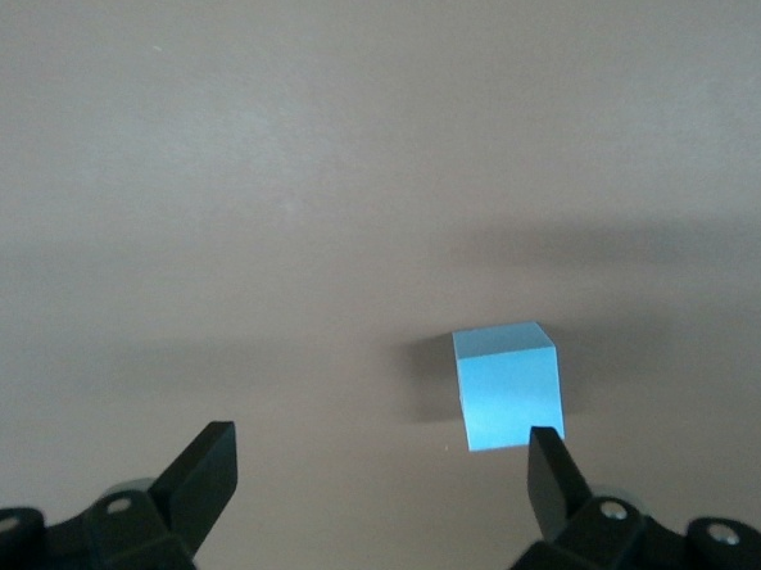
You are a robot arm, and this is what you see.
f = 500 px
Relative to the hand, does the sky-blue block near (506, 363) fall on the left or right?
right

